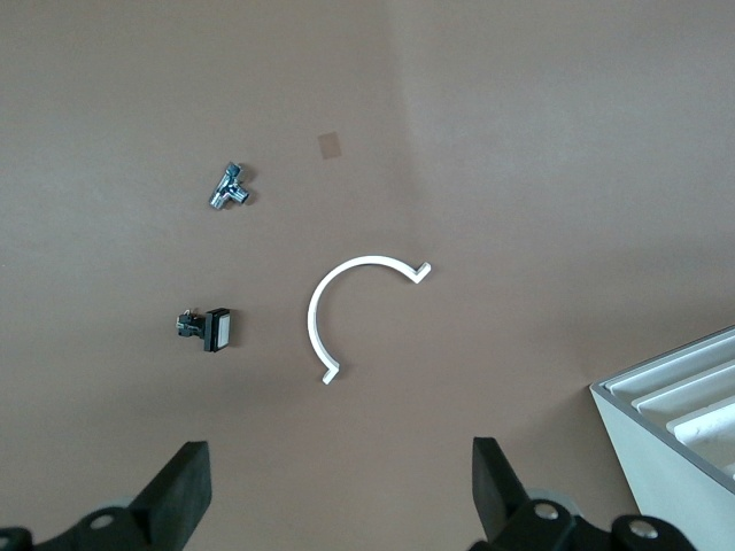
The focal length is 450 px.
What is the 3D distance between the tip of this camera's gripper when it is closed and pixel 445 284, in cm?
41.9

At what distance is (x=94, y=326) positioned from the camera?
1.875 feet

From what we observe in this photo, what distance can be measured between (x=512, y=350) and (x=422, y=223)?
204mm

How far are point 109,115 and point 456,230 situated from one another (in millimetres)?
449

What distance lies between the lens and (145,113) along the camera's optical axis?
1.767ft

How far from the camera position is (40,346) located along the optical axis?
575 mm

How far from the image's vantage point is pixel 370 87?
536 mm

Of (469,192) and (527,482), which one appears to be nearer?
(469,192)

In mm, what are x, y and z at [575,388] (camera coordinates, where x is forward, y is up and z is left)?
(585, -143, -271)

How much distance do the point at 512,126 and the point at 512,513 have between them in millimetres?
516

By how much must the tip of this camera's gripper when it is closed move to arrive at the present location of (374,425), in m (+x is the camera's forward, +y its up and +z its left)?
(0.426, -0.130, -0.016)

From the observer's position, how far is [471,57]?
532mm

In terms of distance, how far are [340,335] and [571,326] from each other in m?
0.299

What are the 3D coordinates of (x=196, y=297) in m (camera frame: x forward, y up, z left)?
(0.568, -0.022, 0.223)

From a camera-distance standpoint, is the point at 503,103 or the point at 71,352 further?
the point at 71,352

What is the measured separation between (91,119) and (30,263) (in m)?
0.198

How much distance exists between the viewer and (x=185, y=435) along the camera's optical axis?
1.938ft

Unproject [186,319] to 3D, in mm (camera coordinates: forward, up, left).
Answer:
(556, -49, 231)

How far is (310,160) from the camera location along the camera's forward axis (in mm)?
546

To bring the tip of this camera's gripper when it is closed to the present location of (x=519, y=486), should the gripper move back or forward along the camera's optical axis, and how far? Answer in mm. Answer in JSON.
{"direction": "back", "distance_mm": 46}

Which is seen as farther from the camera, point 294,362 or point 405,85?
point 294,362

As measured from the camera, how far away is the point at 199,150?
0.544 m

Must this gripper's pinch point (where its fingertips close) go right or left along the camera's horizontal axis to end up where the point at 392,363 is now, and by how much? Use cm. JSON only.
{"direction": "right", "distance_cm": 3.8}

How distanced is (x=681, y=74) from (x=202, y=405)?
2.399ft

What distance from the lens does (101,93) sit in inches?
21.08
